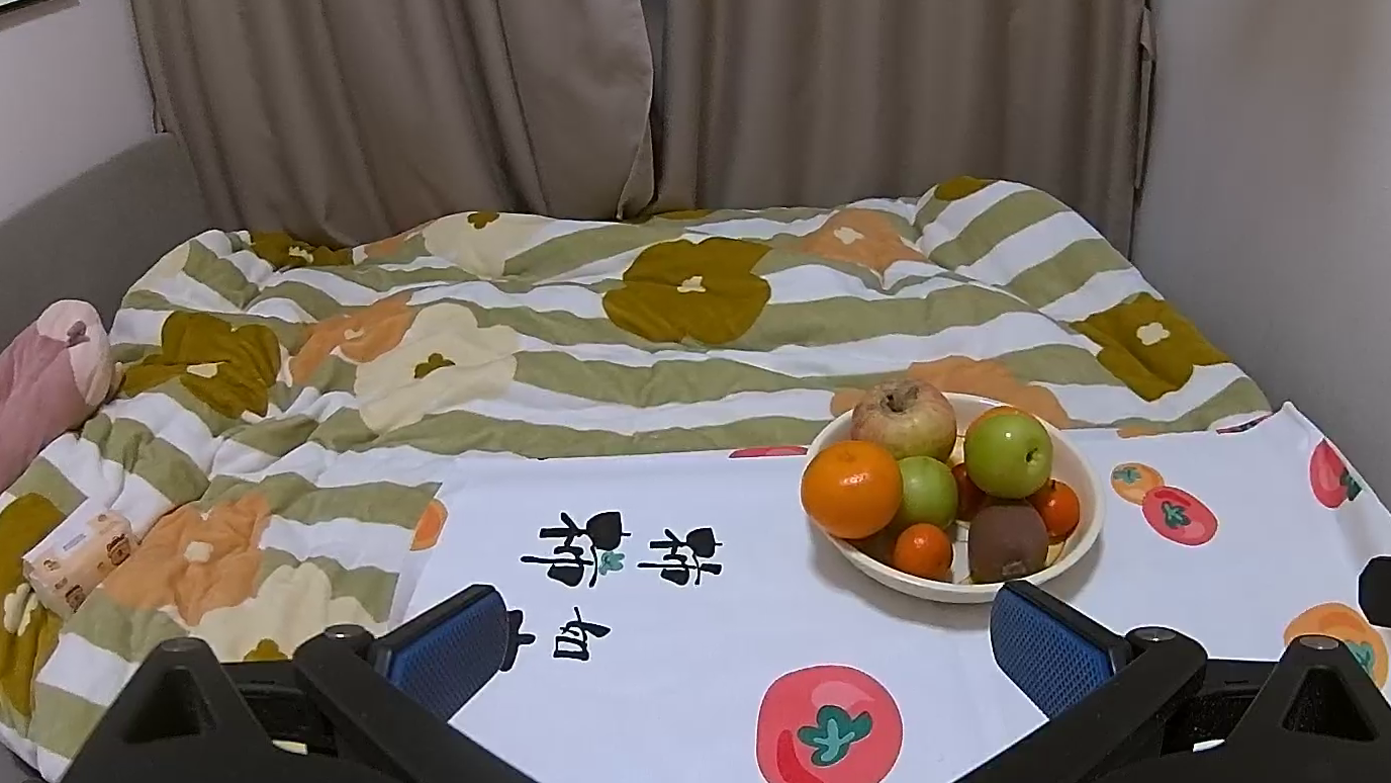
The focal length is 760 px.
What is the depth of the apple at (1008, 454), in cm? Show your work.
Real span ~ 5.1 cm
Edge pixels: (1008, 415), (1008, 499)
Span in the image = 499 - 415 = 84 px
Depth = focal length * real span / span in the image = 760 * 5.1 / 84 = 46.1 cm
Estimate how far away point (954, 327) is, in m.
1.00
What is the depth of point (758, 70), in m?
1.33
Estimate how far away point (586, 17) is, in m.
1.14
